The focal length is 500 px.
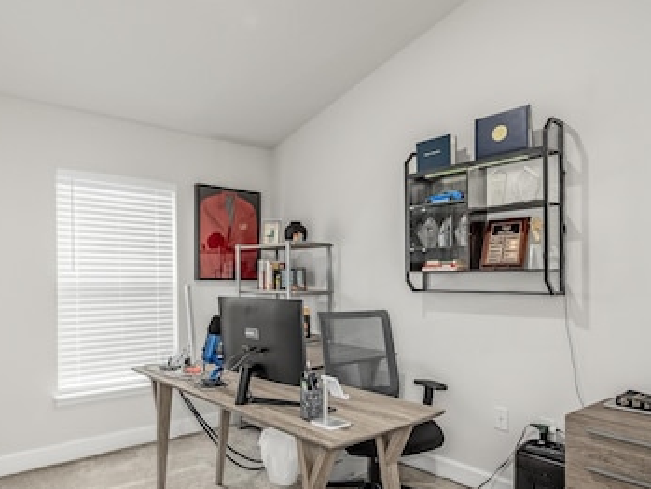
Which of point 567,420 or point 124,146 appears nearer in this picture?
point 567,420

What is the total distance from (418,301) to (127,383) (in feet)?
7.32

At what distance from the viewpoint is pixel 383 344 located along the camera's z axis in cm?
296

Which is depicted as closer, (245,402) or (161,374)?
(245,402)

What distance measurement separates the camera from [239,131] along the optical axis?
13.9 ft

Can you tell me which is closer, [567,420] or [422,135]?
[567,420]

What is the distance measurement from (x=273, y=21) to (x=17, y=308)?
2.45m

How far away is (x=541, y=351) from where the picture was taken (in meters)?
2.80

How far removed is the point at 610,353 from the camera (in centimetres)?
256

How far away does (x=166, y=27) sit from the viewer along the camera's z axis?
289 cm

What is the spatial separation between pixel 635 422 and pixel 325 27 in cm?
264

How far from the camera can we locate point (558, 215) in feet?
9.01

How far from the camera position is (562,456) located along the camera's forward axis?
8.10 feet

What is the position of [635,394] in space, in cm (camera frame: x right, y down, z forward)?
(136, 68, 232)

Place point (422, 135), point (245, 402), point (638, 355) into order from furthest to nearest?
point (422, 135), point (638, 355), point (245, 402)

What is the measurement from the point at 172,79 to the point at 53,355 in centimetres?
205

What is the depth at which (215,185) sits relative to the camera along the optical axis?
4251 mm

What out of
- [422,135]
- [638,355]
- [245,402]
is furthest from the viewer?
[422,135]

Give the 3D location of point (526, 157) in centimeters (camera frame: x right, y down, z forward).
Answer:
(106, -46, 282)

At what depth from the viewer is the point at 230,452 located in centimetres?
354

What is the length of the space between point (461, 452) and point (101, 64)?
3.27m

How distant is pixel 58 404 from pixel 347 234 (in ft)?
7.89

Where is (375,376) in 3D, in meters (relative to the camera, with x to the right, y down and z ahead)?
(0.28, 0.77, 2.90)
